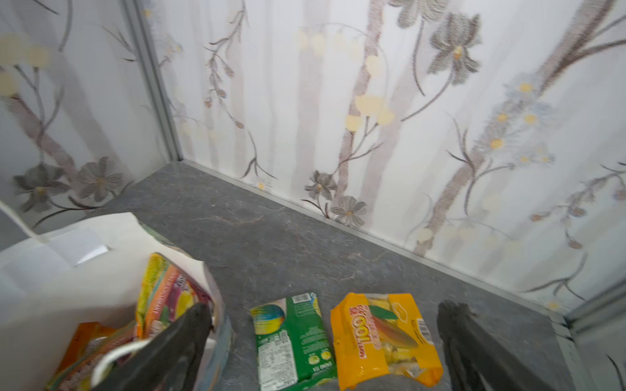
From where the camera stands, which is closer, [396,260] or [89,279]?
[89,279]

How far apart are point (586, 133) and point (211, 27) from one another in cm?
74.9

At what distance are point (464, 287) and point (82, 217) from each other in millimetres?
974

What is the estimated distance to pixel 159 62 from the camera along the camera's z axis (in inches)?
24.18

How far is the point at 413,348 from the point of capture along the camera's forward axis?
385 mm

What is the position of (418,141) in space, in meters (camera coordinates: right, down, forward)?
(0.229, -0.110, 0.485)

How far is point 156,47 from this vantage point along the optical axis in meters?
0.590

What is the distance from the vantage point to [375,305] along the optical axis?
0.439 meters

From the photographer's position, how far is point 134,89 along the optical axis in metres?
0.612

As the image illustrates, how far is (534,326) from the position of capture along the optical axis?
0.515m

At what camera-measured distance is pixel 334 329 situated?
0.449 metres

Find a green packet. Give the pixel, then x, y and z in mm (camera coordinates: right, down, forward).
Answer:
[293,341], at (-31, 236, 415)

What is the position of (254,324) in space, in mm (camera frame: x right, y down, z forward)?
(-104, 220, 438)

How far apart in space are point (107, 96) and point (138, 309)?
527mm

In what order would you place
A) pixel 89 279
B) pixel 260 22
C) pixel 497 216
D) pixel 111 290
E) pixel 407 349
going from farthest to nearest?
pixel 497 216 → pixel 260 22 → pixel 407 349 → pixel 111 290 → pixel 89 279

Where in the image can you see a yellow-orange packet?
(382, 338)

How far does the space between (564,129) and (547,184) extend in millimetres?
108

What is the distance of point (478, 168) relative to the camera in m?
0.467
